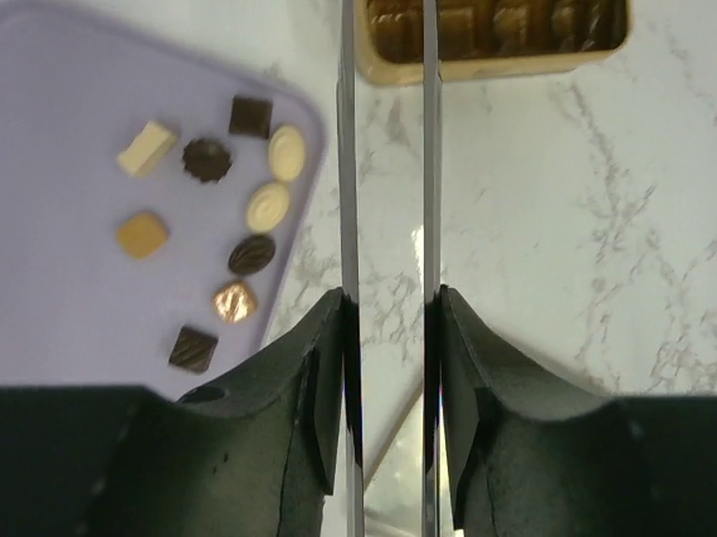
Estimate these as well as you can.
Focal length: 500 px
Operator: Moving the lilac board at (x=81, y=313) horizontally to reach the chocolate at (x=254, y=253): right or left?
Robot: right
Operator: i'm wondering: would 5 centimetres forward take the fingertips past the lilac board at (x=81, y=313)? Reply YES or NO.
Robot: NO
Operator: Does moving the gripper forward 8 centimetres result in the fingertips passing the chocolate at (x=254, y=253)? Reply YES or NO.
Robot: NO
